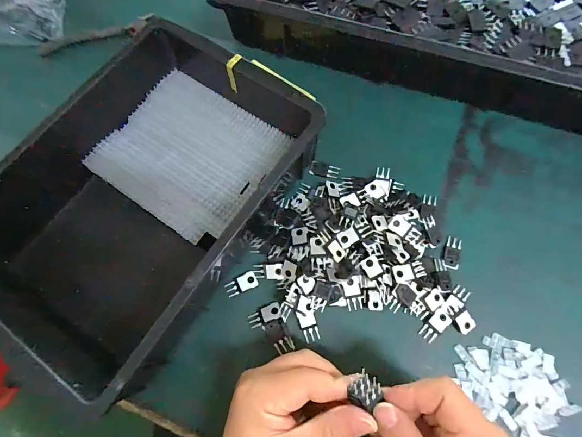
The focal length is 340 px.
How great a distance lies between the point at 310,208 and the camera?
33.4cm

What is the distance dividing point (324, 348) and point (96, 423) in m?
1.146

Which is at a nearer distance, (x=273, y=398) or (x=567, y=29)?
(x=273, y=398)

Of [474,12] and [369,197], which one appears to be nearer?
[369,197]

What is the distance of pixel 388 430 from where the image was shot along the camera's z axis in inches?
8.63

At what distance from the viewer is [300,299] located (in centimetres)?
30.5

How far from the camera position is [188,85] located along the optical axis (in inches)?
14.38

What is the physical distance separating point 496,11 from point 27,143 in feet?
1.730

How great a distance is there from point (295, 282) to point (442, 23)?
0.355 metres

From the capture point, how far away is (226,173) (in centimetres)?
34.5

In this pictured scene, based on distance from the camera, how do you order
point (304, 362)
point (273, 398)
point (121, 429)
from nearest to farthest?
point (273, 398) → point (304, 362) → point (121, 429)

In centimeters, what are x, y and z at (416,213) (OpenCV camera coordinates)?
(12.6, -0.5, 33.8)

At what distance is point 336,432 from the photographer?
0.732 feet

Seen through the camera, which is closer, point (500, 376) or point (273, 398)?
point (273, 398)

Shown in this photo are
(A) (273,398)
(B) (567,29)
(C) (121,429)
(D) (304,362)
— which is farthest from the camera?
(C) (121,429)

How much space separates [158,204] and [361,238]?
192 mm

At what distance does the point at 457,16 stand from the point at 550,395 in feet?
1.359

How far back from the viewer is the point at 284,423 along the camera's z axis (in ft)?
0.738

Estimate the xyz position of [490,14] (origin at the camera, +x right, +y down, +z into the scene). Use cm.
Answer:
(24.3, -24.8, 40.4)

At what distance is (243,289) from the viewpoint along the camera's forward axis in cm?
32.2

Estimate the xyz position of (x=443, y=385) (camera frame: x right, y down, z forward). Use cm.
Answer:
(9.8, 10.7, 21.7)

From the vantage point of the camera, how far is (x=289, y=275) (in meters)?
0.313

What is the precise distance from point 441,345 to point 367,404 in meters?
0.119
